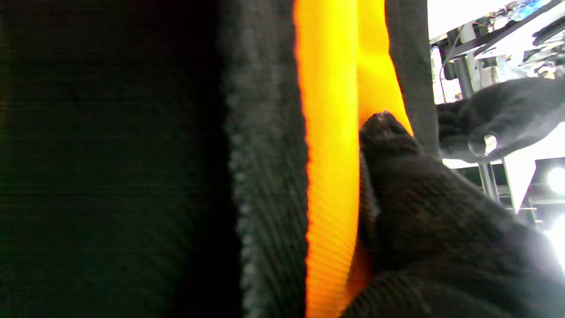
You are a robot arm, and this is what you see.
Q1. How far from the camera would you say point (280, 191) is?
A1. Approx. 7.3 cm.

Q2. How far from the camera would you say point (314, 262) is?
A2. Approx. 7.5 cm.

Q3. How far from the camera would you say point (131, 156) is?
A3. Approx. 6.6 cm.

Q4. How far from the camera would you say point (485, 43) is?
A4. Approx. 72.6 cm.

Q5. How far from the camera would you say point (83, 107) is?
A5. Approx. 6.5 cm.

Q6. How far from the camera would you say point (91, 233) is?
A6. Approx. 6.3 cm.

